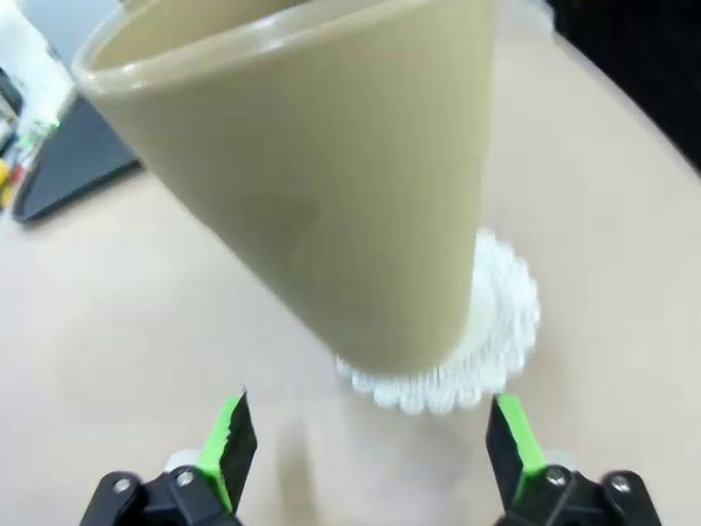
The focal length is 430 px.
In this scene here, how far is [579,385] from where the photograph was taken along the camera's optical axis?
0.503 ft

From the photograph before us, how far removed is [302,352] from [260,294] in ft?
0.140

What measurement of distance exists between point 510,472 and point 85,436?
0.220 m

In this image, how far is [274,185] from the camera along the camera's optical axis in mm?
70

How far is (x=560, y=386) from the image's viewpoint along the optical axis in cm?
15.6

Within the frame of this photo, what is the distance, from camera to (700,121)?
366 mm

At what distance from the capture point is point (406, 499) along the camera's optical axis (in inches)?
5.80

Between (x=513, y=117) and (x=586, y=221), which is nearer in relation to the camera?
(x=586, y=221)

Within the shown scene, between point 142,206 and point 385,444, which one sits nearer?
point 385,444

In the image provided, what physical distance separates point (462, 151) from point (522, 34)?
315 millimetres

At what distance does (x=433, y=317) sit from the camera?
0.426ft

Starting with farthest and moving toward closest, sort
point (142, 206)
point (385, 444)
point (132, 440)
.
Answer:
point (142, 206) → point (132, 440) → point (385, 444)

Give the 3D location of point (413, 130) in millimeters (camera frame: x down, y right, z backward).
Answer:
(-22, 10, -68)

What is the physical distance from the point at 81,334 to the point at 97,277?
4.3 centimetres

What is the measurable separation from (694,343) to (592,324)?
5.2 cm

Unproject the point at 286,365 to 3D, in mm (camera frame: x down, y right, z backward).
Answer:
(47, -30, -193)

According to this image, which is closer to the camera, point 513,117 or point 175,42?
point 175,42

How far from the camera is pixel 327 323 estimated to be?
0.415 feet

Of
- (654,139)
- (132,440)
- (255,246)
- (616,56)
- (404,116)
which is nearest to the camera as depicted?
(404,116)

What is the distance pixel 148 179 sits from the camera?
0.312 meters

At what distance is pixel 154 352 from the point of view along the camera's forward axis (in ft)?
0.710

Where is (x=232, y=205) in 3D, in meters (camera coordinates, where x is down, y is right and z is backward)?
(-0.011, -0.021, -0.076)

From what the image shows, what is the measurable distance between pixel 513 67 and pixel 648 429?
0.259 meters
